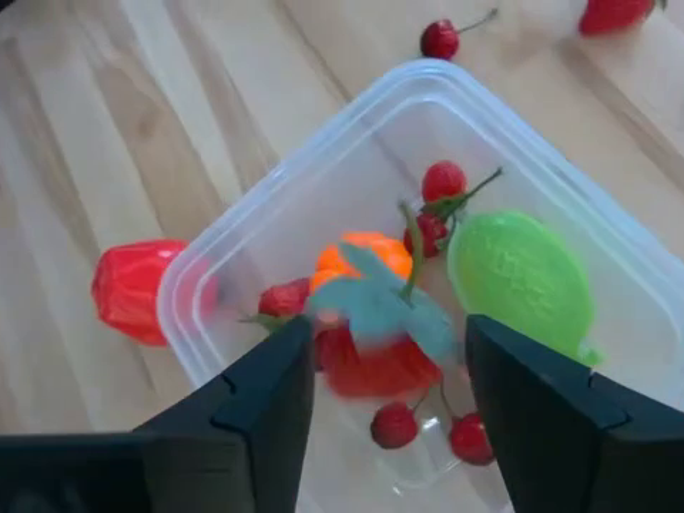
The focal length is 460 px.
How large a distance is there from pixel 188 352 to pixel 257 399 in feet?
0.460

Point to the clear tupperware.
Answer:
[646,298]

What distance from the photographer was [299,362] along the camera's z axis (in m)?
0.082

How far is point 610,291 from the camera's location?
0.221 meters

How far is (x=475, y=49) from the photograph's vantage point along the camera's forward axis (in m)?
0.268

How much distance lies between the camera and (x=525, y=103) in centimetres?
25.3

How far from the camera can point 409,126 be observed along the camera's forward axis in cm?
26.8

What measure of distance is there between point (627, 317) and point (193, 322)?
0.664ft

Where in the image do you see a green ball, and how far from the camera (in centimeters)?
(519, 282), 18.5 centimeters

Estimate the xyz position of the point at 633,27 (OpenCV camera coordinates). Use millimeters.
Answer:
(160, -126, 246)

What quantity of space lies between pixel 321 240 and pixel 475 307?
10.1cm

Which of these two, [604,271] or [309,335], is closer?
[309,335]

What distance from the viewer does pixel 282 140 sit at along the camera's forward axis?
28.7cm

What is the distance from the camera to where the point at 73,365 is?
0.290m

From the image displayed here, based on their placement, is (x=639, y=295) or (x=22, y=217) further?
(x=22, y=217)

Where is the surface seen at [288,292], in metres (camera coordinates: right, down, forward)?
(-0.026, 0.018, 0.231)

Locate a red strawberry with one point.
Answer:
(368,354)

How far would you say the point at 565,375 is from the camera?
0.073 m

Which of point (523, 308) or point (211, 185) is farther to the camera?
point (211, 185)

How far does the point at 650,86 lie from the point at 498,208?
0.339 ft
